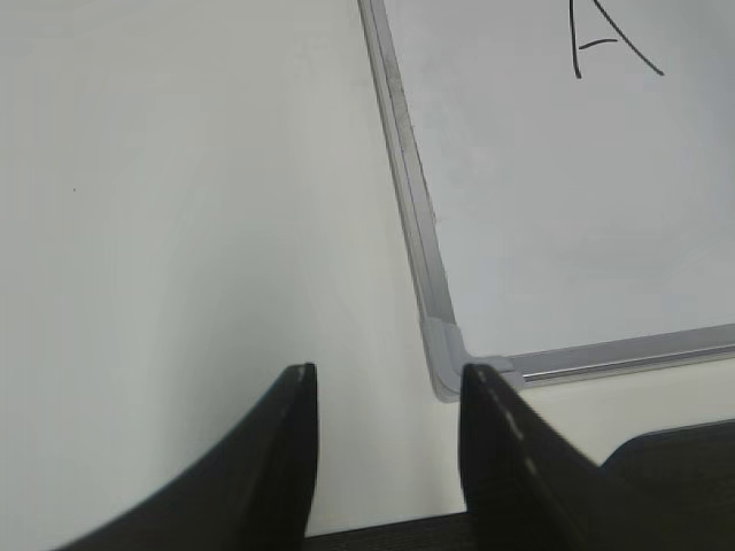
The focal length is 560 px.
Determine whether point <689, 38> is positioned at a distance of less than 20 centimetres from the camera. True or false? false
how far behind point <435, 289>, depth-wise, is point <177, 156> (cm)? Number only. 5.9
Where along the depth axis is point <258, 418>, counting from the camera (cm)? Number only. 9.3
